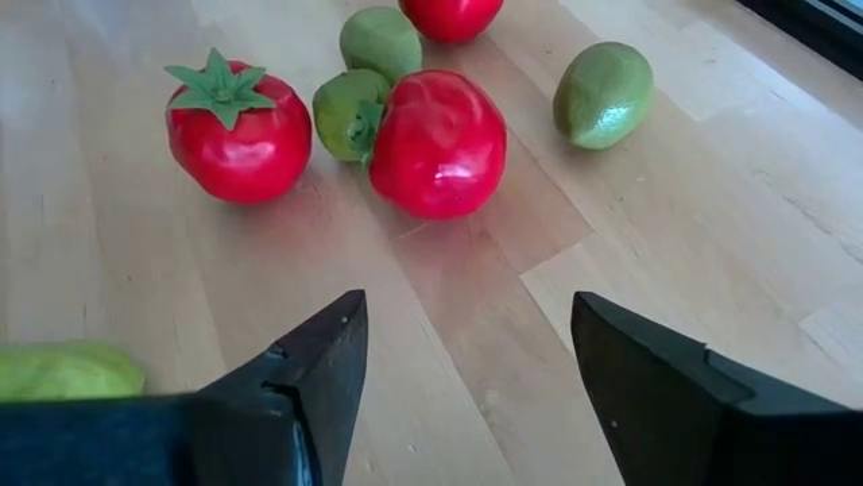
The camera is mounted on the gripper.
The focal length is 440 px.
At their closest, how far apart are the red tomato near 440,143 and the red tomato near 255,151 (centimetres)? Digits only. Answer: 4.0
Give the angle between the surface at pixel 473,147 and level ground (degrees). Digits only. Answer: 43
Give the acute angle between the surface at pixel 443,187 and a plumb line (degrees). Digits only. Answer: 25
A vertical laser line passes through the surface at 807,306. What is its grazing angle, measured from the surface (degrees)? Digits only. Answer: 90
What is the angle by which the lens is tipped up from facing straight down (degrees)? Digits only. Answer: 30
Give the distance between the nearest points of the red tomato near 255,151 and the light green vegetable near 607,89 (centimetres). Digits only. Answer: 12.6
